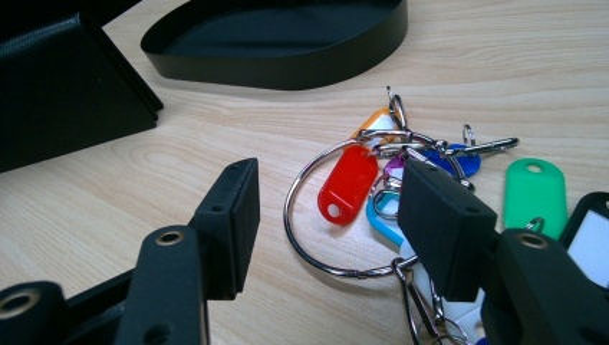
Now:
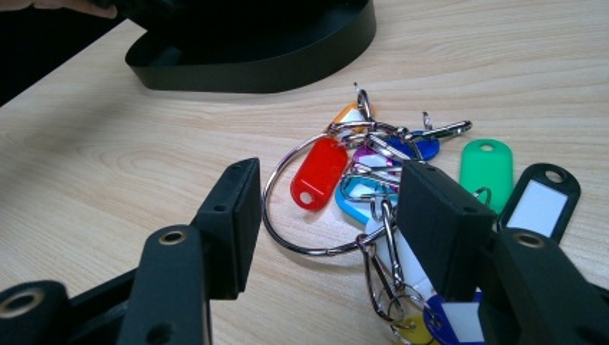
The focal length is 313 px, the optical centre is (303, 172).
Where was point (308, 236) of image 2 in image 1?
[334, 252]
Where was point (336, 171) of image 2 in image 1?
[366, 183]
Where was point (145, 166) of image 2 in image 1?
[159, 160]
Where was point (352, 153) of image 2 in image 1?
[384, 163]
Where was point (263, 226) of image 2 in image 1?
[285, 237]
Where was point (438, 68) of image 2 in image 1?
[477, 75]
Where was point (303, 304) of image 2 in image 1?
[330, 328]
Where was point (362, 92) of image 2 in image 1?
[396, 98]
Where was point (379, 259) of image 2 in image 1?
[417, 287]
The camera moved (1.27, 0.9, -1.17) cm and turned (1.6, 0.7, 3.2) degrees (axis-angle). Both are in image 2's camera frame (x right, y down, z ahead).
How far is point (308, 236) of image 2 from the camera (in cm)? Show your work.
Match in image 1: (334, 252)
Lens distortion: small
With the camera's turn undone = (334, 252) rotated by (-1.6, -0.7, -3.2) degrees = (335, 260)
Disparity in x = 335 - 308 = 27 px
Pixels from centre = 335 - 303 = 32 px
Depth = (focal length × move right - pixels from centre × move ahead) / disparity = (313 × 1.27 - 32 × (-1.17)) / 27 = (397.51 - (-37.44)) / 27 = 434.95 / 27 = 16.1 cm
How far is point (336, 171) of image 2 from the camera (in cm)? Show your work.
Match in image 1: (366, 183)
Lens distortion: small
With the camera's turn undone = (366, 183) rotated by (-1.6, -0.7, -3.2) degrees = (363, 188)
Disparity in x = 363 - 336 = 27 px
Pixels from centre = 363 - 303 = 60 px
Depth = (focal length × move right - pixels from centre × move ahead) / disparity = (313 × 1.27 - 60 × (-1.17)) / 27 = (397.51 - (-70.2)) / 27 = 467.71 / 27 = 17.3 cm
